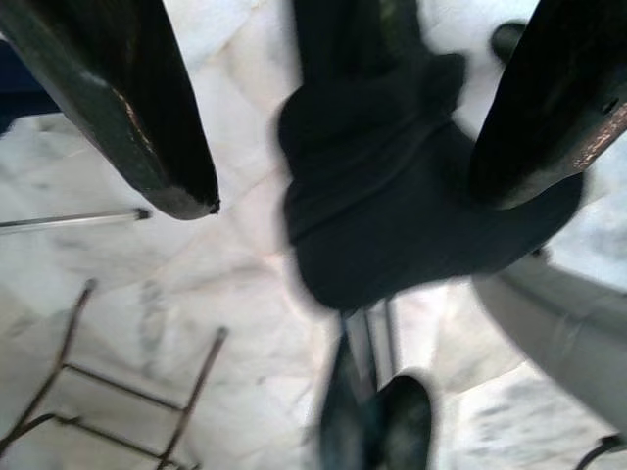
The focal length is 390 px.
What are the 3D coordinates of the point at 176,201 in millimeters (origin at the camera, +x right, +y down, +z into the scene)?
(-30, -9, 84)

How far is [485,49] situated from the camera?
684 millimetres

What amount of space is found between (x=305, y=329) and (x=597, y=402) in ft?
2.654

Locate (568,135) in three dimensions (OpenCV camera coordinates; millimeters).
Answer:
(44, -18, 67)

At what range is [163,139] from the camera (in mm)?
65

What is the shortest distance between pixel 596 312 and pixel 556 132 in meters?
0.236

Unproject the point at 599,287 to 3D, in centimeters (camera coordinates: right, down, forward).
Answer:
(20.2, 3.2, 27.6)

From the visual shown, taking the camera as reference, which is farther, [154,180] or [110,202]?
[110,202]

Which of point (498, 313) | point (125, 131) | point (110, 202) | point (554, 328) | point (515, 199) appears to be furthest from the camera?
point (110, 202)

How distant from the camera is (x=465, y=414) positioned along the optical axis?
100.6 centimetres

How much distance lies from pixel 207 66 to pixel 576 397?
31.85 inches

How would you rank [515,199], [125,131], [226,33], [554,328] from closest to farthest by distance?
[125,131]
[515,199]
[554,328]
[226,33]

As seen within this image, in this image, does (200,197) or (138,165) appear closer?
(138,165)

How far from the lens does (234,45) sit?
30.34 inches

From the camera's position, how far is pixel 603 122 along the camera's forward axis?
0.061 meters

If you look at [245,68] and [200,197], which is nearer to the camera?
[200,197]

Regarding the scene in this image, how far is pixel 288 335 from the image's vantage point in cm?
102.7

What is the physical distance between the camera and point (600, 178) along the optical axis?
0.760m

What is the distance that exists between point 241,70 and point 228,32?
0.073m

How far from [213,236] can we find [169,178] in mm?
891

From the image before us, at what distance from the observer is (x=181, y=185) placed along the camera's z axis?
78mm

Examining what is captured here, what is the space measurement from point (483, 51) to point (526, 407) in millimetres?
828

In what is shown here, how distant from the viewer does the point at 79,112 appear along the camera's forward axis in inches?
2.37
